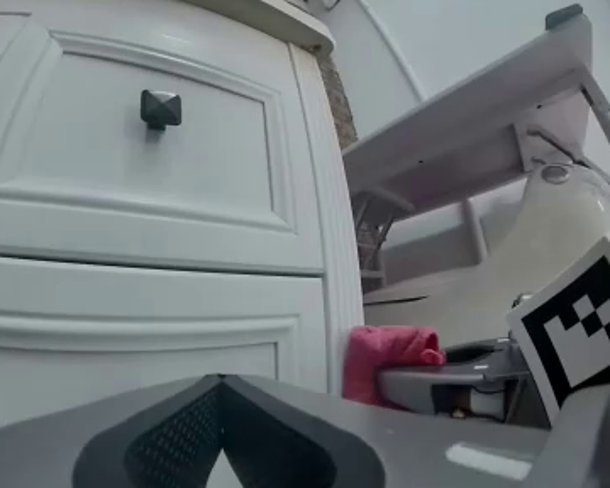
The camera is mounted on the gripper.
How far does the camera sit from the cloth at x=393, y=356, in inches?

~7.8 inches

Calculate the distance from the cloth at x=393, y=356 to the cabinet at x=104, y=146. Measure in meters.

~0.264 meters

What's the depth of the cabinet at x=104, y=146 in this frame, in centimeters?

~13.0 centimeters

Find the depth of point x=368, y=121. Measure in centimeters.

~138.5 centimeters

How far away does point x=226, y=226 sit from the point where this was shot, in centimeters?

~17.4 centimeters

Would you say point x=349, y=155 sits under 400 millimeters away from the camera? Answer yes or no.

No

